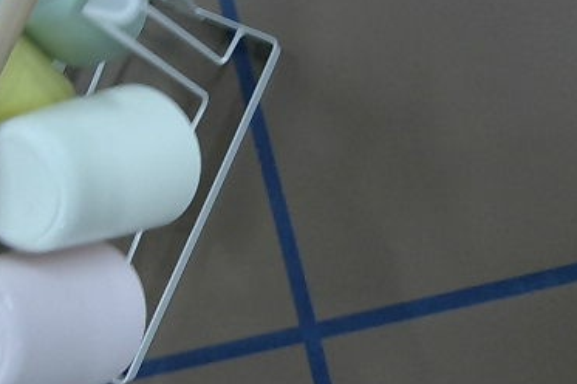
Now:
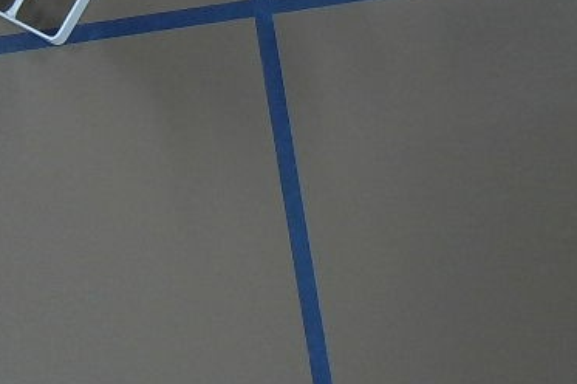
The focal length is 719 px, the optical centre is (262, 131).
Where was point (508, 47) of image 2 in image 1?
[562, 359]
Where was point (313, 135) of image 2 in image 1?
out of view
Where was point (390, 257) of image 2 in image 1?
out of view
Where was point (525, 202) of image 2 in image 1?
out of view
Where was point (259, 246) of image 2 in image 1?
out of view
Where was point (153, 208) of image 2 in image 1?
out of view
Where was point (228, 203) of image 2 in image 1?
out of view
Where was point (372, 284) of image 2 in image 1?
out of view
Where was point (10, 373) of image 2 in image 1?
out of view
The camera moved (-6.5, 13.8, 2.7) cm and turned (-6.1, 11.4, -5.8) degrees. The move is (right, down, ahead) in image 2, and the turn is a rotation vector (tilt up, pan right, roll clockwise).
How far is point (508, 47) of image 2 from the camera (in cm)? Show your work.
Match in image 1: (562, 359)
Lens distortion: small
With the camera's turn undone = (562, 359) rotated by (6.1, -11.4, 5.8) degrees = (381, 287)
Shift in y = 287 - 47 = 240 px
Pixels from centre = 287 - 131 = 156 px
Depth = (focal length · move down - pixels from centre · move ahead) / shift = (719 · 13.8 - 156 · 2.7) / 240 = (9922.2 - 421.2) / 240 = 9501 / 240 = 39.6 cm
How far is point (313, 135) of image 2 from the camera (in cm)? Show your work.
Match in image 1: out of view, so can't triangulate
Depth ≈ 38.9 cm
